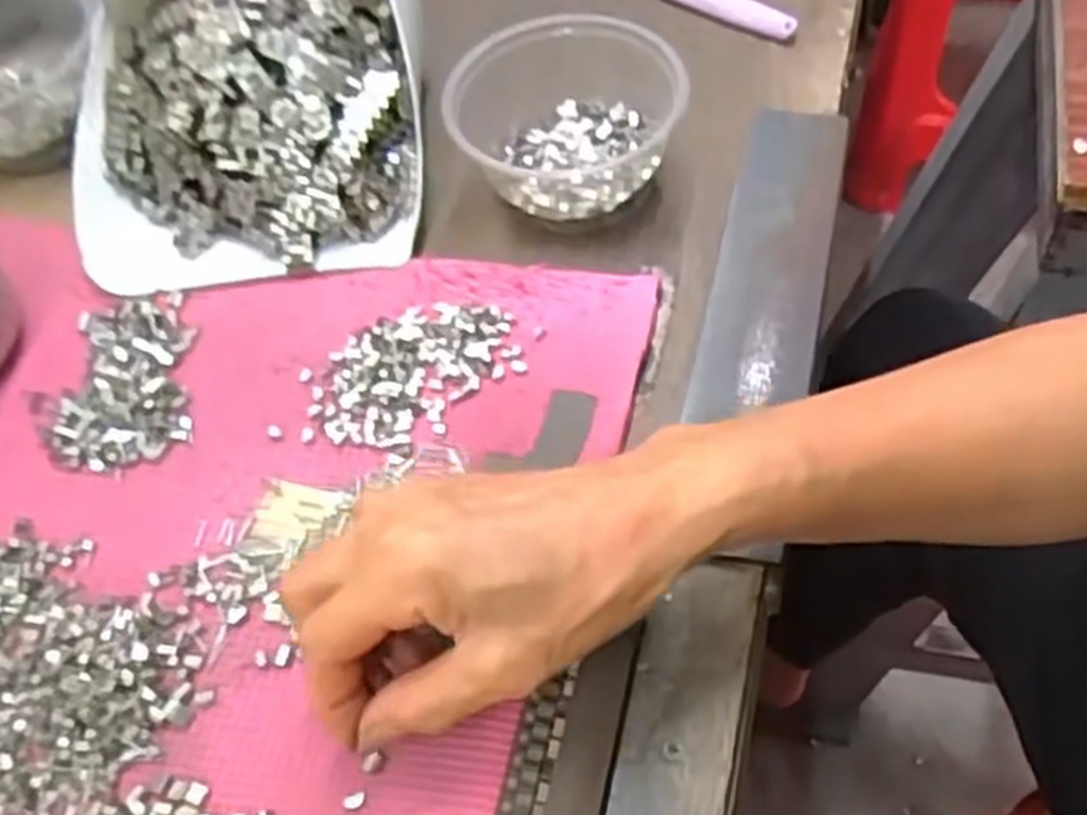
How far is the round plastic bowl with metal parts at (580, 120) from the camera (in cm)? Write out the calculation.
Edges: (441, 107), (687, 107)
Actual span ≈ 11.5 cm
Span in pixels = 687 - 441 = 246 px
Focal length ≈ 1010 px
Depth = focal length · actual span / span in pixels = 1010 · 11.5 / 246 = 47.2 cm
